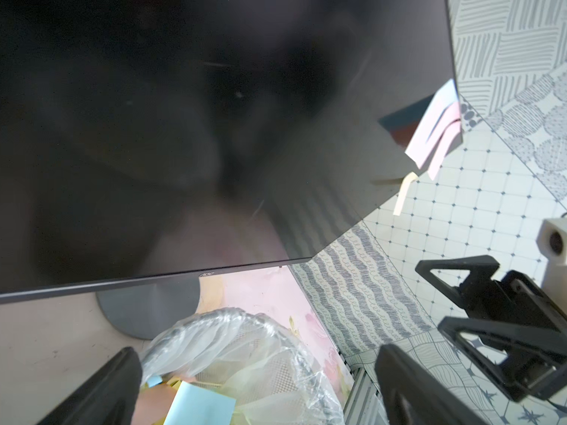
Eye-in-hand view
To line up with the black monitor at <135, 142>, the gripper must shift left.
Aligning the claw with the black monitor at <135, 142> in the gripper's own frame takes 7.4 cm left and 5.8 cm up.
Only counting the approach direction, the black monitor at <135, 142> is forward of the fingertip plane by 9.1 cm.
